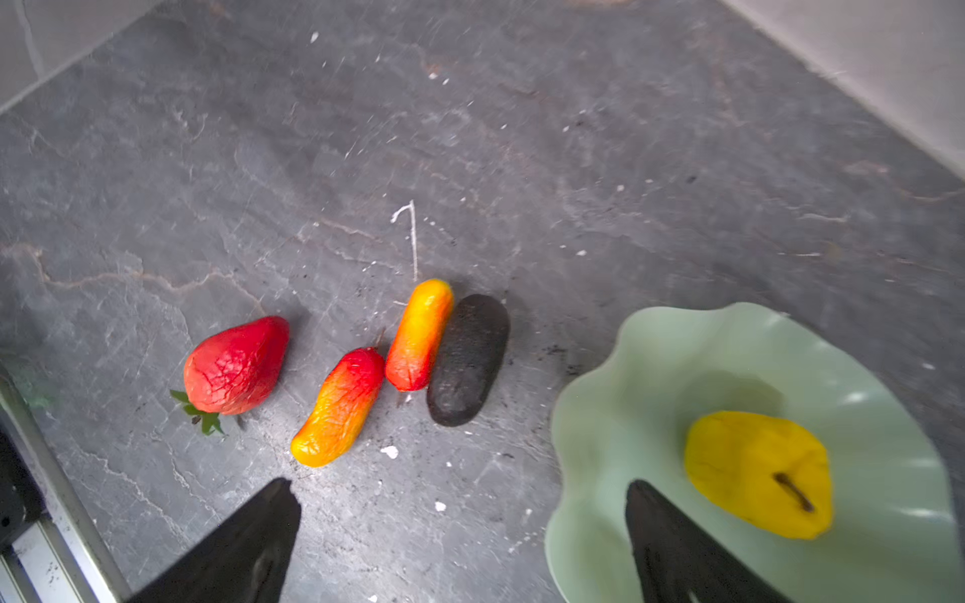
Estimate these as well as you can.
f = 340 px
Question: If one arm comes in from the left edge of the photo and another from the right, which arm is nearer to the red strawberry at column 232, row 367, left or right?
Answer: left

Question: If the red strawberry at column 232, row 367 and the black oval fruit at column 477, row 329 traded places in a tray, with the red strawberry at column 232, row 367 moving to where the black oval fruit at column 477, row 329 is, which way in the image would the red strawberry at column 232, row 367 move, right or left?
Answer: right

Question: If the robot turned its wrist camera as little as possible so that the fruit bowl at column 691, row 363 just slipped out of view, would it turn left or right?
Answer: left

